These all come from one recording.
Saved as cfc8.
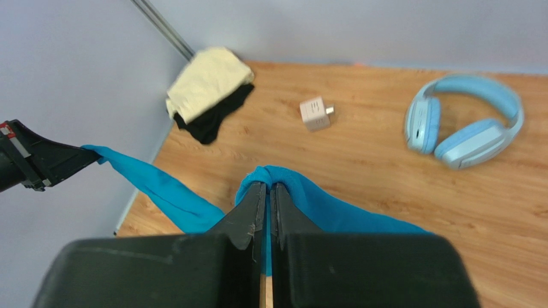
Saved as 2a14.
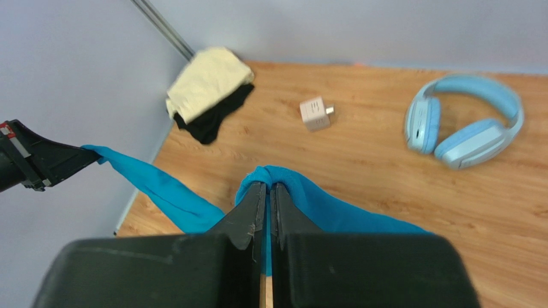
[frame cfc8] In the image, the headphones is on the right.
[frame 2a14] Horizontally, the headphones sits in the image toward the right.
